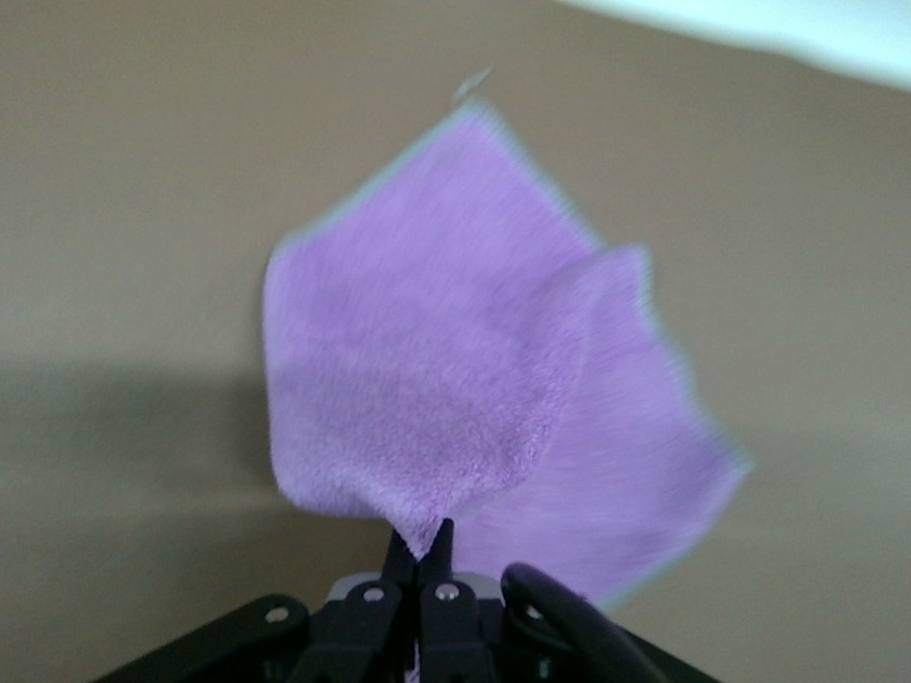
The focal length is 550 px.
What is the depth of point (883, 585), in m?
0.245
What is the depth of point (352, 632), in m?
0.102
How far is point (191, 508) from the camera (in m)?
0.197
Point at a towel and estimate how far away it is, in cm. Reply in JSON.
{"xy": [473, 366], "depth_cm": 20.8}
